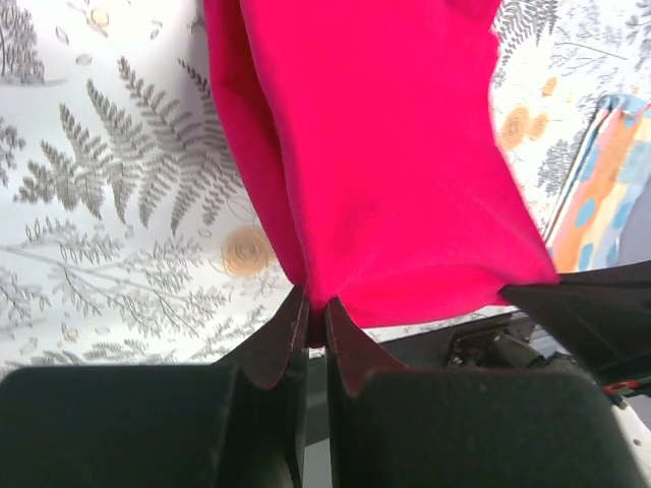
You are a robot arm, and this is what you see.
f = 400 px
From the viewpoint of this photo, the spot at pixel (38, 309) is 23 centimeters away.
The straight-line distance between the spot at pixel (38, 309) and the spot at pixel (142, 310) is 6 centimeters.
In this image, the depth of the spot at pixel (176, 251) is roughly 26 centimeters.
